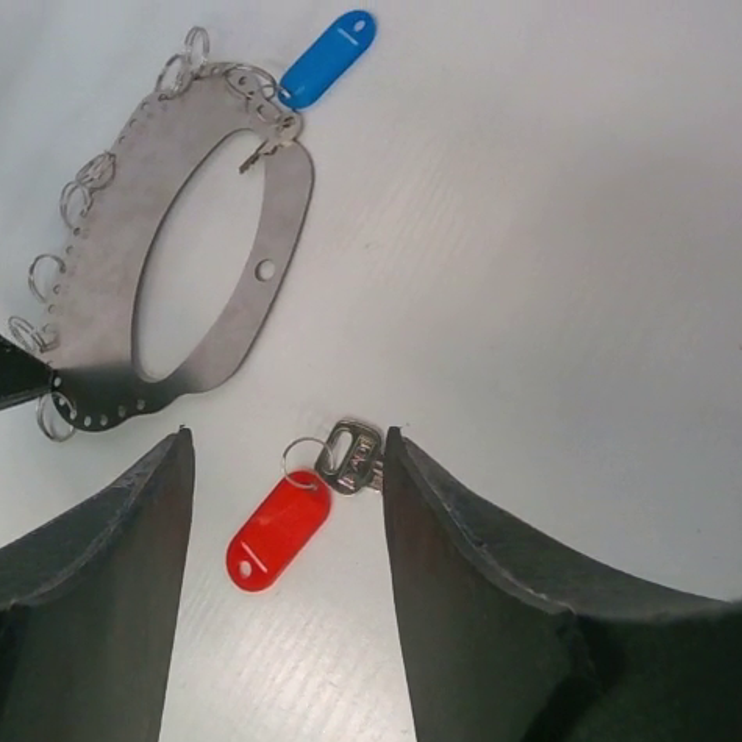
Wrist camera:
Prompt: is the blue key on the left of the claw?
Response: No.

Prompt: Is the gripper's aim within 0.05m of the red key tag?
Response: No.

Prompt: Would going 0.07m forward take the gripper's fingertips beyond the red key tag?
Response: Yes.

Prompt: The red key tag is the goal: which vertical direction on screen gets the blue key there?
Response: Down.

